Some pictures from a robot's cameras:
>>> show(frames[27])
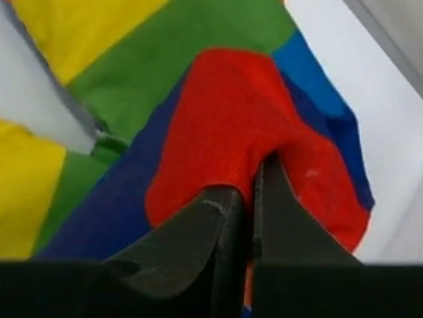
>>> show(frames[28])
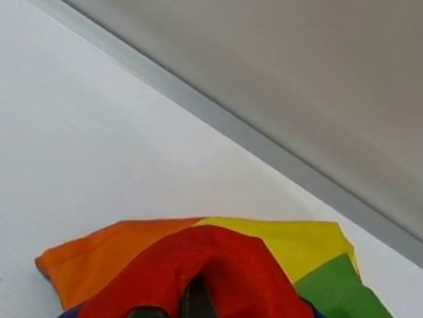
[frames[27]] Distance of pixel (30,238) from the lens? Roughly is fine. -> Approximately 0.39 m.
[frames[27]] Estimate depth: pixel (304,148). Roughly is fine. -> Looks like 0.15 m.
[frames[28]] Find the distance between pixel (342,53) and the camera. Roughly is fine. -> The depth is 0.39 m.
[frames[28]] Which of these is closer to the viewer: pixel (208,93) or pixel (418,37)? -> Looks like pixel (418,37).
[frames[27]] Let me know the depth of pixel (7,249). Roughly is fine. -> It's 0.38 m away.
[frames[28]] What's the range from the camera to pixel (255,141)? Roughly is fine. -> 0.45 m from the camera.
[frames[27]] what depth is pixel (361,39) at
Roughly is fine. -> Close to 0.59 m.
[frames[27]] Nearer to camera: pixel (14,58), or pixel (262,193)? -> Pixel (262,193) is closer.
